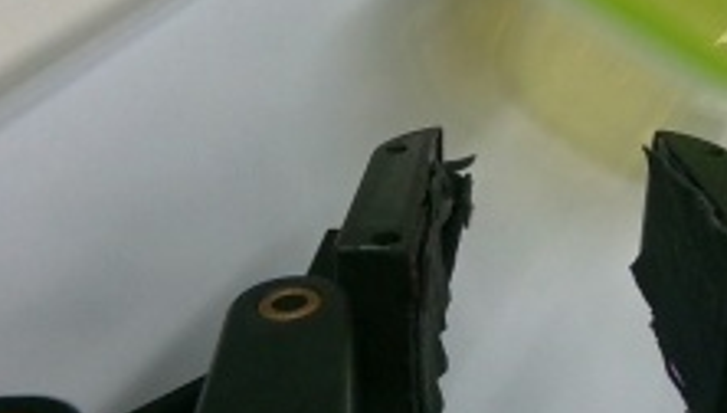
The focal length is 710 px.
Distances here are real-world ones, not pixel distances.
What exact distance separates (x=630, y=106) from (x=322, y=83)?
92 mm

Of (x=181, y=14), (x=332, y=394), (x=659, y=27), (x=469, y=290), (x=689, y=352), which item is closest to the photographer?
(x=332, y=394)

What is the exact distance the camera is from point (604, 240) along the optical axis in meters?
0.182

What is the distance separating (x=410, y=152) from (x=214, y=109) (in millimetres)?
103

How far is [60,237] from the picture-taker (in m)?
0.170

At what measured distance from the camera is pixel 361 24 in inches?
8.24

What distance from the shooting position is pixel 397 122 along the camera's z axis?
7.65 inches

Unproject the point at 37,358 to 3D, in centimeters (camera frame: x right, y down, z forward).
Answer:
(-6.4, 3.0, 15.8)

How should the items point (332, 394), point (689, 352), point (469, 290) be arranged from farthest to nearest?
1. point (469, 290)
2. point (689, 352)
3. point (332, 394)

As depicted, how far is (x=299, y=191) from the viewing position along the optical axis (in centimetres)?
18.1

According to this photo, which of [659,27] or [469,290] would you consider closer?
[659,27]

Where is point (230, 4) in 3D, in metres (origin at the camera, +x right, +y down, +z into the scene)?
(-0.037, -0.057, 0.208)

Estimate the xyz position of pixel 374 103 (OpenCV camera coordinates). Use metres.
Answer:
(0.004, -0.028, 0.196)

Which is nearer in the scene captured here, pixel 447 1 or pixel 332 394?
pixel 332 394

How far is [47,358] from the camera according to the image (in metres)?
0.158

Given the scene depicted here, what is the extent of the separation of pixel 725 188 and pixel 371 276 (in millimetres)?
44

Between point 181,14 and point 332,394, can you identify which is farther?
point 181,14

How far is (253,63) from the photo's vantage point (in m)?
0.199

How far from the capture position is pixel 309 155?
0.611 feet

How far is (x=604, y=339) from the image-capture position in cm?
16.9

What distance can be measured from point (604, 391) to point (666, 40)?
0.269 feet

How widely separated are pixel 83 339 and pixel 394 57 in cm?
10.7
